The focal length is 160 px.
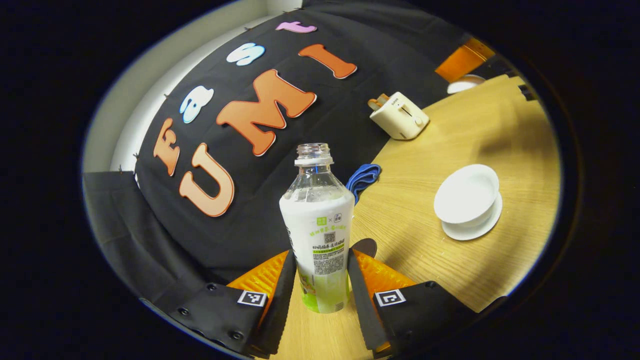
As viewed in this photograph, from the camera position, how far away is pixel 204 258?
0.566m

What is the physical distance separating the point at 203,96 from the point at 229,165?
1.553 feet

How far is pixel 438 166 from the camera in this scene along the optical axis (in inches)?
10.92

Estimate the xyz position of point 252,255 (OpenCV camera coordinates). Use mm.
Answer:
(-306, 377, 617)

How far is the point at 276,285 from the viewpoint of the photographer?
0.081 m

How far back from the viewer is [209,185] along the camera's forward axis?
1.847ft

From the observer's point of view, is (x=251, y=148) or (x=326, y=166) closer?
(x=326, y=166)

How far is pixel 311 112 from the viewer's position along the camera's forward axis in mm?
569

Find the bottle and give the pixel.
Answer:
[320, 225]

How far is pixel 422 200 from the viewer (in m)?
0.258

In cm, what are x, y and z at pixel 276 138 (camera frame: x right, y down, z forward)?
(-15.8, -18.9, 56.1)

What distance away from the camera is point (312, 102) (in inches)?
22.16

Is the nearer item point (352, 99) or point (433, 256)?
point (433, 256)

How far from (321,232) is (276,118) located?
57.1cm

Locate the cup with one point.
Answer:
(467, 194)

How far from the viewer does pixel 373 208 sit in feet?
1.294

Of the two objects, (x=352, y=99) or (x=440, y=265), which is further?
(x=352, y=99)

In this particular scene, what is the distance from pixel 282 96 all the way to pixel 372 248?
648 millimetres

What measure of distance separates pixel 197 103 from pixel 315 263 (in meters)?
0.909
